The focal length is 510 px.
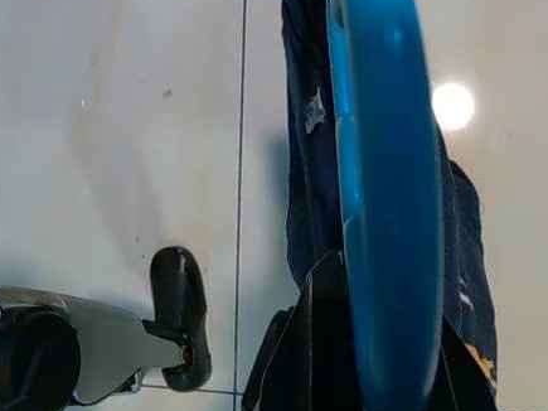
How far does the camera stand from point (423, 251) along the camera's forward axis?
2.41 inches

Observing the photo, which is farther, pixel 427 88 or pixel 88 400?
pixel 88 400

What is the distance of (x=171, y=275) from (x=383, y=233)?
25.62 inches

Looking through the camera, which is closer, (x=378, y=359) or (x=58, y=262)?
(x=378, y=359)

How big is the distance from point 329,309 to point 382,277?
0.062 ft

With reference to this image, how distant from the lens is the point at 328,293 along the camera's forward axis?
0.08m

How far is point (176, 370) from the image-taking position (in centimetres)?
67.8

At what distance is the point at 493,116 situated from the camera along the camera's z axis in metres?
0.61

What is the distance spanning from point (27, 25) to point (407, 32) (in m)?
0.78

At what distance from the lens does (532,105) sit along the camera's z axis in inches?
23.85

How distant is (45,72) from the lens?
2.348 feet

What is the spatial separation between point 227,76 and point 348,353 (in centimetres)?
63.4

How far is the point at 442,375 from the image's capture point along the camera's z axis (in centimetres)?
7.1

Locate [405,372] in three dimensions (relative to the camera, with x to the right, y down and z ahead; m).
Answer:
(0.016, 0.021, 0.063)

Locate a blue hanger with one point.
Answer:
[383,155]

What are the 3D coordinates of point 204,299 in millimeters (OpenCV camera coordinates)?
(-94, 128, 702)

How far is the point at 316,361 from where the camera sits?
7.2 centimetres

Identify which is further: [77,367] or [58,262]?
[58,262]

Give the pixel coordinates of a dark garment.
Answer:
(306, 192)
